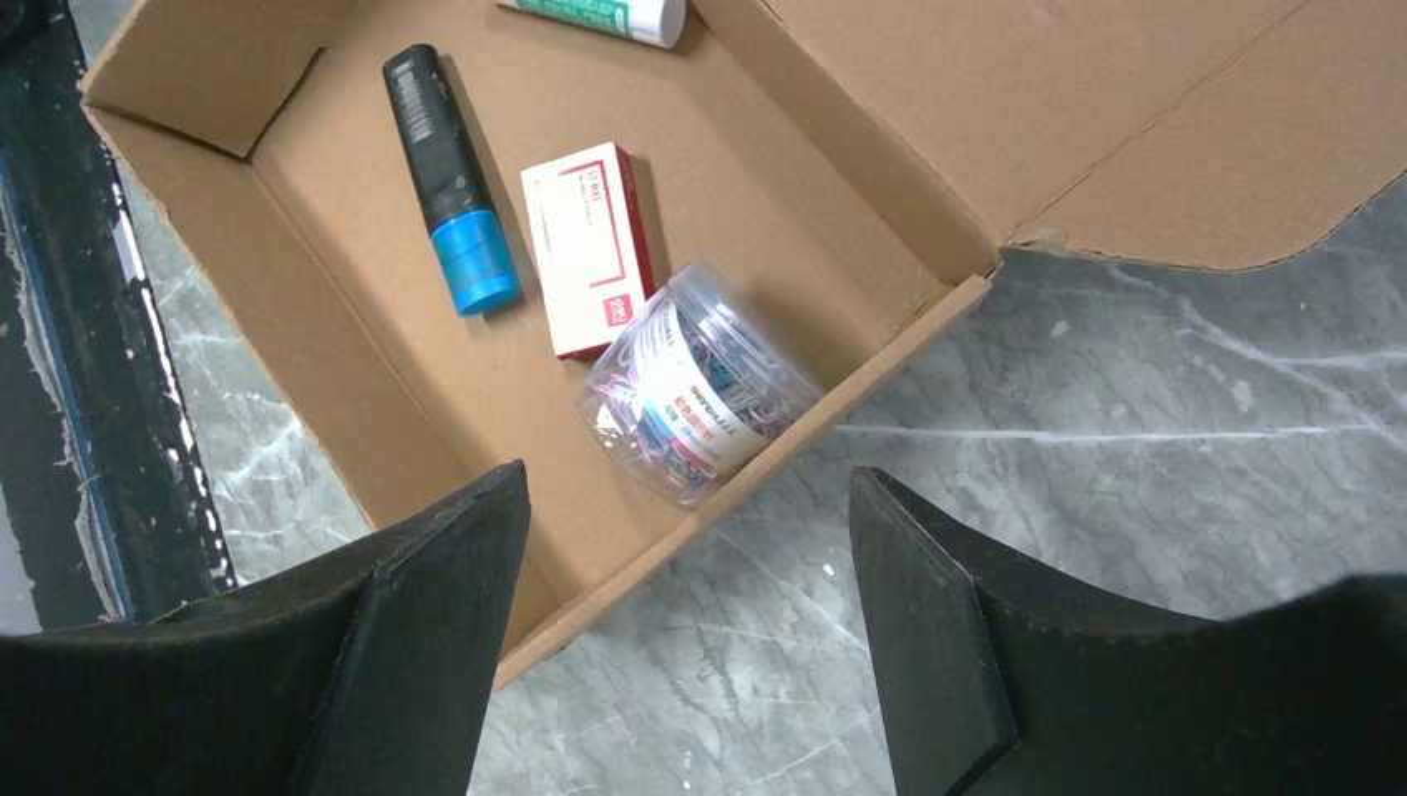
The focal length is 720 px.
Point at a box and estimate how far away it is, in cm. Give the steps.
Pixel: (578, 189)
Endpoints: (534, 262), (643, 240)
Size in pixels = √((643 - 534)² + (262 - 240)²) = 111 px
Actual size ≈ 4.0 cm
Depth = focal length · actual size / size in pixels = 720 · 4.0 / 111 = 25.9 cm
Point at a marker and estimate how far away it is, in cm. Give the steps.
Pixel: (447, 174)
Endpoints: (415, 190), (480, 168)
Size in pixels = √((480 - 415)² + (190 - 168)²) = 69 px
Actual size ≈ 2.5 cm
Depth = focal length · actual size / size in pixels = 720 · 2.5 / 69 = 26.1 cm
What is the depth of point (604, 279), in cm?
24.7
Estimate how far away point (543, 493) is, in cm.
27.1
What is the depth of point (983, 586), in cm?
8.1
